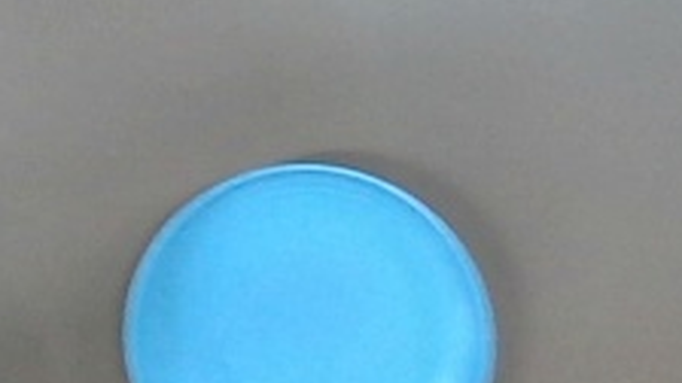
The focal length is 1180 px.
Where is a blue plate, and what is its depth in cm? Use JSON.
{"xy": [305, 338], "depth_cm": 65.6}
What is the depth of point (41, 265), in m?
0.674
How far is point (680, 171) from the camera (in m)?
0.641
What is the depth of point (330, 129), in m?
0.651
